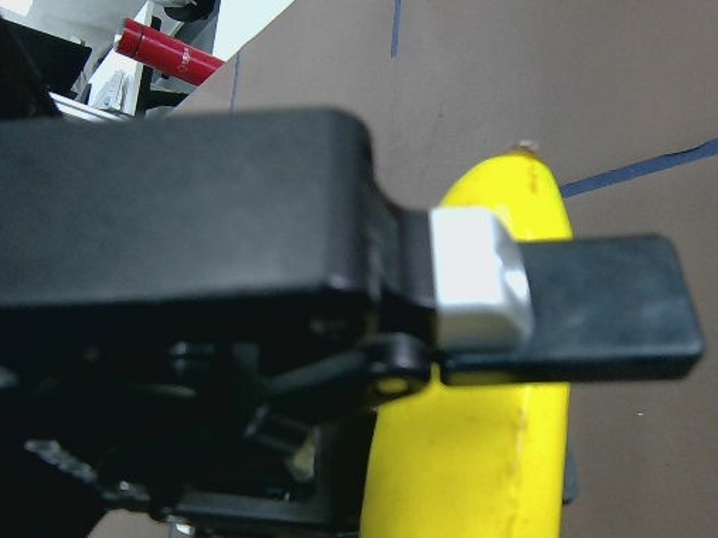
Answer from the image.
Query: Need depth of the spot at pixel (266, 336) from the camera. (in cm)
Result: 8.8 cm.
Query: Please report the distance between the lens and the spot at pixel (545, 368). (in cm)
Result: 9.3 cm.
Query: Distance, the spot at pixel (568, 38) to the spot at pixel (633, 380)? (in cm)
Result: 45.0 cm.
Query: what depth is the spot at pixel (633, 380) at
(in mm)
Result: 95 mm.
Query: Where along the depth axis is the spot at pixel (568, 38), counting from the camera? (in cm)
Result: 48.7 cm.
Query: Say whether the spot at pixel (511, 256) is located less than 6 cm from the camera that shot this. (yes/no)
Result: No.
